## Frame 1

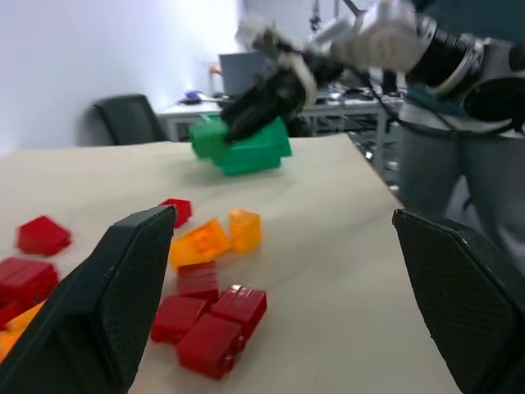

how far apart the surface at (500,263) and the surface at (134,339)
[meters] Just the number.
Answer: 0.080
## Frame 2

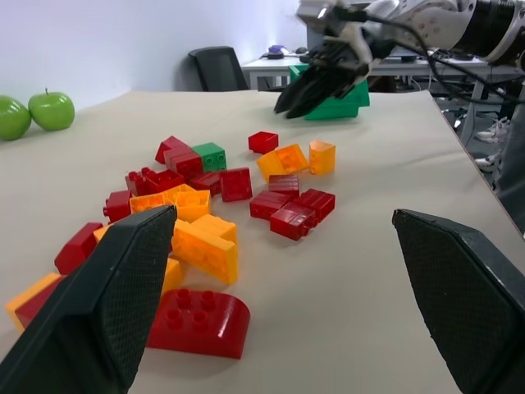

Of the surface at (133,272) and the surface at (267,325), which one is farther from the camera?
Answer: surface at (267,325)
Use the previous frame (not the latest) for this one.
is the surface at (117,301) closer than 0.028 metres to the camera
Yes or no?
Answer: no
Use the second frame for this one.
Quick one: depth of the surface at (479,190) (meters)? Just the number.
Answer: 0.330
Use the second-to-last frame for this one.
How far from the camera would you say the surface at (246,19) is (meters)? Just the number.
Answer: 0.308
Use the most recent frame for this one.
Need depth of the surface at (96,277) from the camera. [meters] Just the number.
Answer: 0.061
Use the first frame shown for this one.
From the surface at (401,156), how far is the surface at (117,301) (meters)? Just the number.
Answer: 0.932
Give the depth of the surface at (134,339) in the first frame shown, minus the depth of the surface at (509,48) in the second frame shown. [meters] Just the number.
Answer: -0.269
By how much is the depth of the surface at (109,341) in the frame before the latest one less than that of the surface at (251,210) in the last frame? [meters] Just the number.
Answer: 0.249
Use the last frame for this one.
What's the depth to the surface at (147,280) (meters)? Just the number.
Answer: 0.077
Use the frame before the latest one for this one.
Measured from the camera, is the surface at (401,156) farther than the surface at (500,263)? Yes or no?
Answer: yes
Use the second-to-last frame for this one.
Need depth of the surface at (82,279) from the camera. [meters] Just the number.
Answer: 0.061
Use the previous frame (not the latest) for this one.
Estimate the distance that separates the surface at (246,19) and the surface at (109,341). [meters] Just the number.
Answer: 0.317
